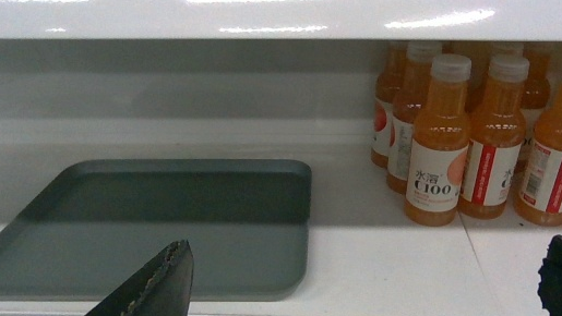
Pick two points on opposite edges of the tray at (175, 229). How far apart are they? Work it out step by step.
Real size ≈ 35.2 cm
Edges: (3, 229), (307, 229)
Size in the image = 307 − 3 = 304 px
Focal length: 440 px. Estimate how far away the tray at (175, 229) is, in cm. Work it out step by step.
Depth = focal length × real size ÷ size in the image = 440 × 35.2 ÷ 304 = 50.9 cm
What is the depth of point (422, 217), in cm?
52.0
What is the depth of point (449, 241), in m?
0.498
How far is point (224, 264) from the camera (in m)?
0.460
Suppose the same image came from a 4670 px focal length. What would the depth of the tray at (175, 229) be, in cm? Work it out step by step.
Depth = focal length × real size ÷ size in the image = 4670 × 35.2 ÷ 304 = 540.7 cm
